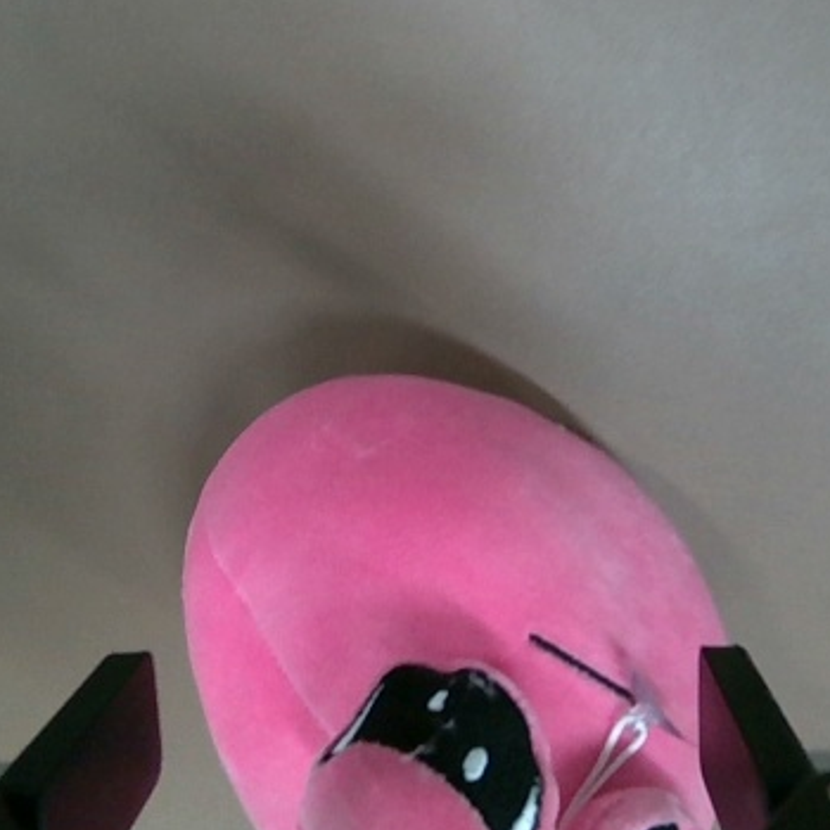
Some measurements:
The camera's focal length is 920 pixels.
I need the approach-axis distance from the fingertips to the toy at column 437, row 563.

5.5 centimeters

